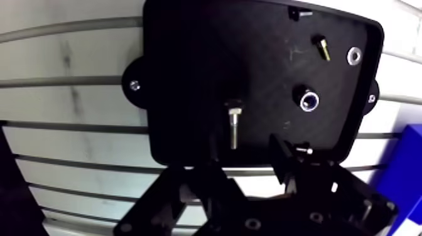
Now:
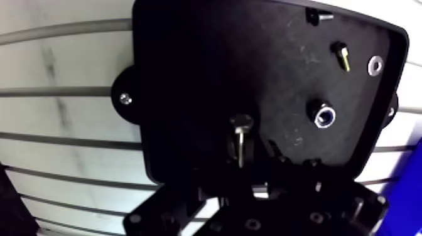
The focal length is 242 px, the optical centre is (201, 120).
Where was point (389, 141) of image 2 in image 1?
[372, 128]
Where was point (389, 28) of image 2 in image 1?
[364, 22]
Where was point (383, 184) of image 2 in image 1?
[371, 172]
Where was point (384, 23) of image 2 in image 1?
[359, 17]
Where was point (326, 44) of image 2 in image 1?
[307, 37]
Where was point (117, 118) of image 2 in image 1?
[126, 104]
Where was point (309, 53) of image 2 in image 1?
[293, 44]
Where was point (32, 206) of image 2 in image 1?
[40, 194]
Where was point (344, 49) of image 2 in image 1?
[323, 41]
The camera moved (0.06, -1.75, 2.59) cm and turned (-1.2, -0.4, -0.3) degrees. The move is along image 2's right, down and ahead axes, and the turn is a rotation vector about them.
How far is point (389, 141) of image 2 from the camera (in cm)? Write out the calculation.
Match in image 1: (372, 128)
Lens distortion: too large to triangulate
Depth by eye ≈ 19.6 cm
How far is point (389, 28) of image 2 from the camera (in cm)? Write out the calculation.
Match in image 1: (364, 22)
Lens distortion: too large to triangulate
Depth by eye ≈ 13.2 cm
